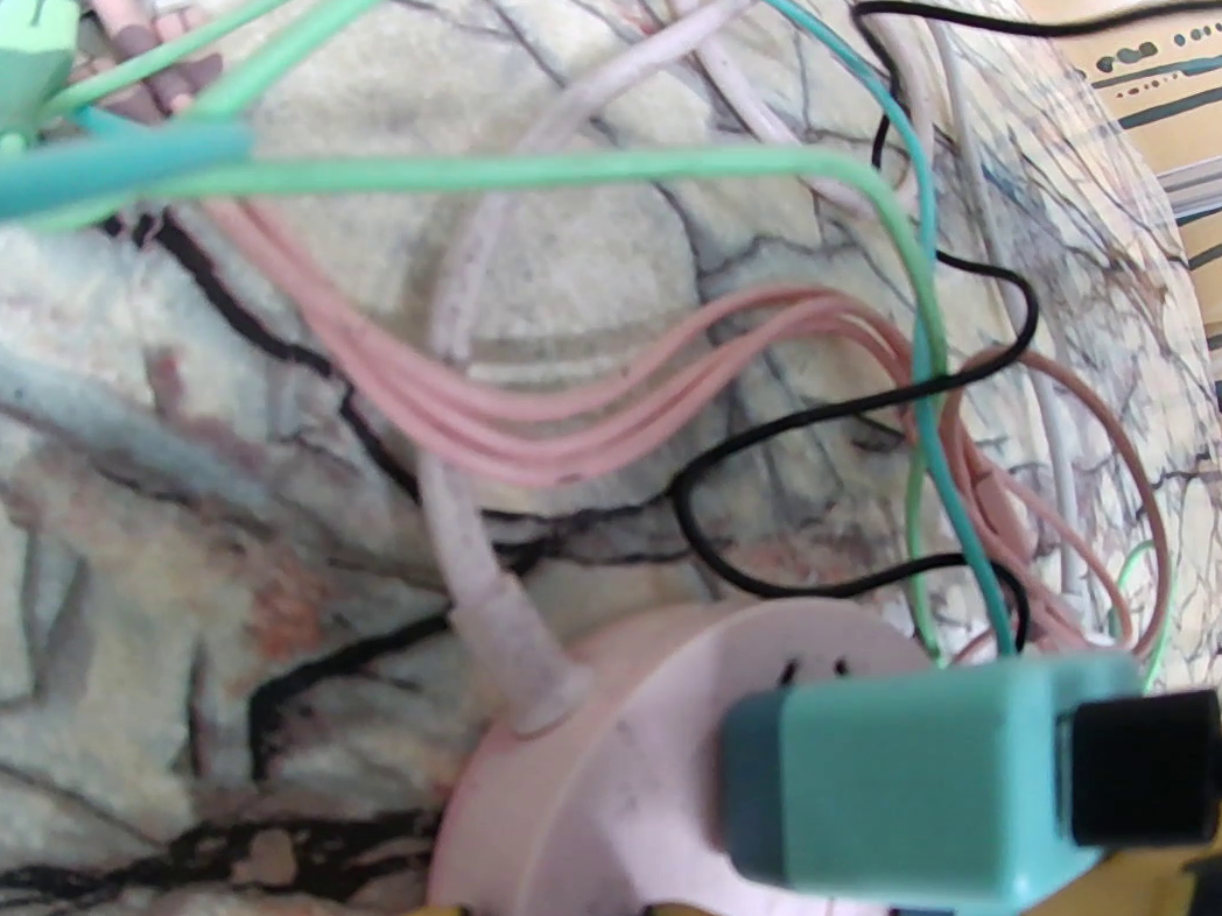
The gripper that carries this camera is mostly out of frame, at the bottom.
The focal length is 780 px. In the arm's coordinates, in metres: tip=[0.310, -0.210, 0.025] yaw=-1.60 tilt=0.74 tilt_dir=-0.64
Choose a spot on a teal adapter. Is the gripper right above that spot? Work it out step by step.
Teal adapter: pixel (921, 791)
Where the gripper would land: (520, 910)
Offset right in the picture ≈ 0.024 m
Offset up in the picture ≈ 0.018 m
Picture right, in the arm's axes = (cos(yaw), sin(yaw)) = (cos(-1.60), sin(-1.60)) = (-0.029, -1.000)
Picture up, in the arm's axes = (-sin(yaw), cos(yaw)) = (1.000, -0.029)
Move = offset right × picture right + offset up × picture up = 0.024 × (-0.029, -1.000) + 0.018 × (1.000, -0.029) = (0.017, -0.025) m
New position = tip + move = (0.310, -0.210) + (0.017, -0.025) = (0.327, -0.235) m
Distance to move = √(0.017² + (-0.025)²) = 0.030 m
Lined up (within 0.02 m)? 0.030 ≥ 0.02, so no
